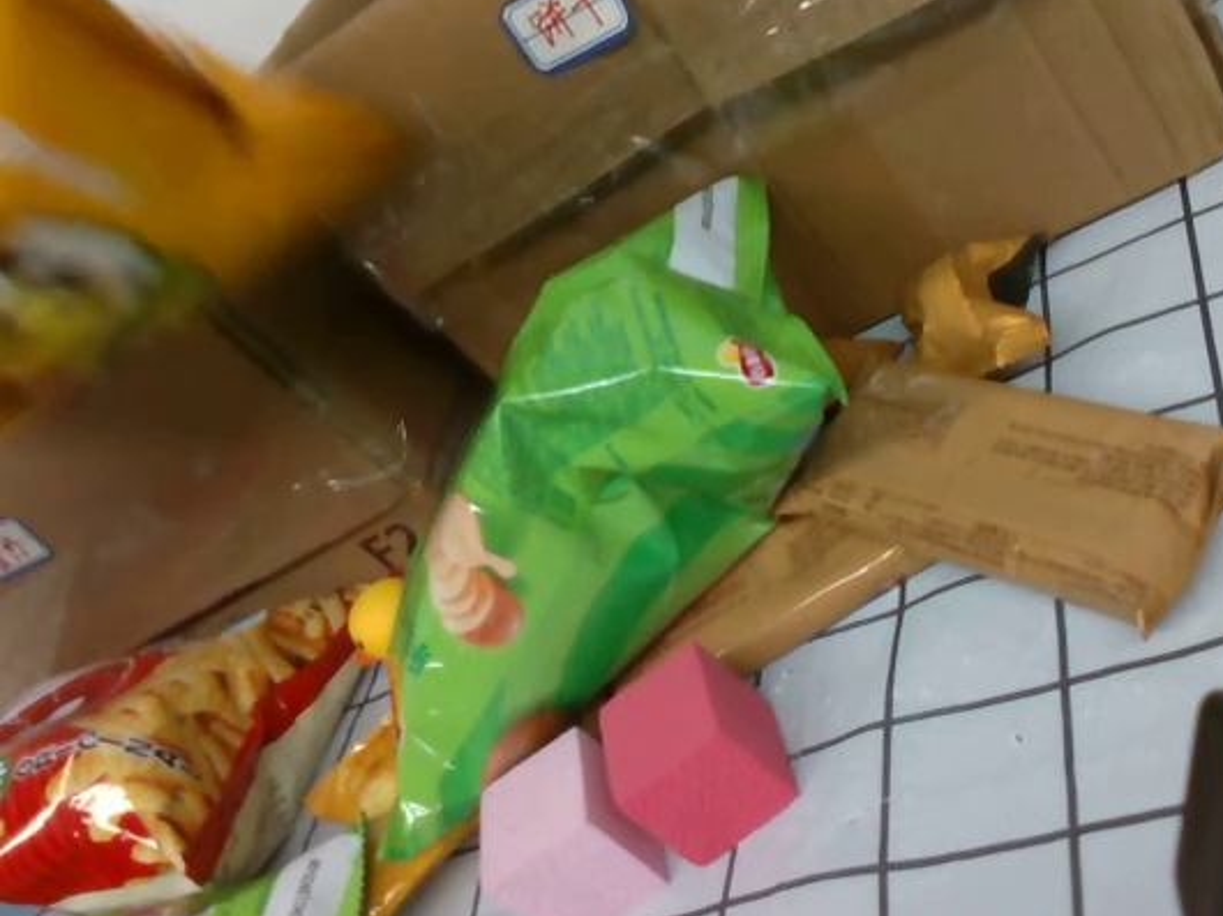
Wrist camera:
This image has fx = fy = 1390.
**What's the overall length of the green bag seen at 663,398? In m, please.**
0.210 m

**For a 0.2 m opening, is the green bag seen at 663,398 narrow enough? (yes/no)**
yes

